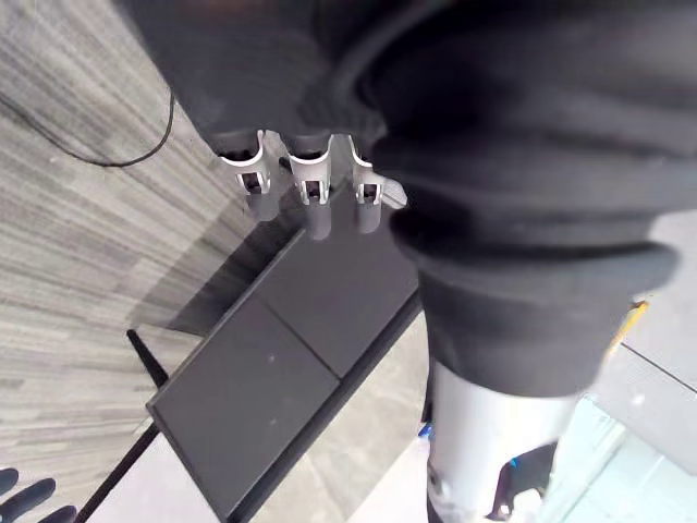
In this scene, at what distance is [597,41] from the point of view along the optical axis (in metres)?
0.041

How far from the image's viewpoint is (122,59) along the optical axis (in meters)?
0.565

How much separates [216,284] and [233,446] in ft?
1.717

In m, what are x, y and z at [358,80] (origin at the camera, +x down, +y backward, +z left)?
(-0.038, -0.064, 0.000)

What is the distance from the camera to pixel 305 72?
7.0 centimetres

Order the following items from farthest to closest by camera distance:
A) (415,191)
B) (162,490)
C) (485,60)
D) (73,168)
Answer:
(162,490)
(73,168)
(415,191)
(485,60)

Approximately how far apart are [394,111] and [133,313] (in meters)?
1.057

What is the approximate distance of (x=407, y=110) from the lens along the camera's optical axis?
0.059m

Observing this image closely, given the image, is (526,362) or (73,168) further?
(73,168)

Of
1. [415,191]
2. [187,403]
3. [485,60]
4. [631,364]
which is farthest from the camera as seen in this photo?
[631,364]

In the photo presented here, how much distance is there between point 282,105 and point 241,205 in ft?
3.055

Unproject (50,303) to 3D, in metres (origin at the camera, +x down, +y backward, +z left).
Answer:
(0.065, -0.738, 0.686)

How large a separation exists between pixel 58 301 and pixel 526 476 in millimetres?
968

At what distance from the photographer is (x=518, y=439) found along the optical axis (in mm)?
97

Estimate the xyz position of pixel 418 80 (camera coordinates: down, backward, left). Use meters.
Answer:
(-0.032, -0.054, -0.010)

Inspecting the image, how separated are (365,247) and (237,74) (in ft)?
2.230

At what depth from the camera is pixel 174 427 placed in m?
0.752

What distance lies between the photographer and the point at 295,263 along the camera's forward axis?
0.793m

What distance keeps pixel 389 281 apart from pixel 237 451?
0.480 m

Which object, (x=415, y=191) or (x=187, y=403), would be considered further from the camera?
(x=187, y=403)

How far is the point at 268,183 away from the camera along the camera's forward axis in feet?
0.496

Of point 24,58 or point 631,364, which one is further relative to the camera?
point 631,364

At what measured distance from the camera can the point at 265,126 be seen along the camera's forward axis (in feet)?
0.302
